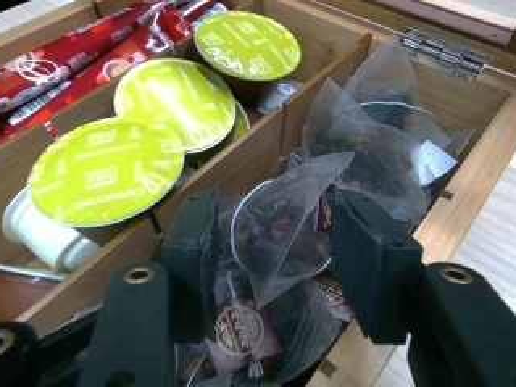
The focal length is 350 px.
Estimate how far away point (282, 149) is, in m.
0.162
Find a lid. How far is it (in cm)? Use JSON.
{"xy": [105, 171], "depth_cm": 11.7}
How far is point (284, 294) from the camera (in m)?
0.111
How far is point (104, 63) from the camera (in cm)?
16.5
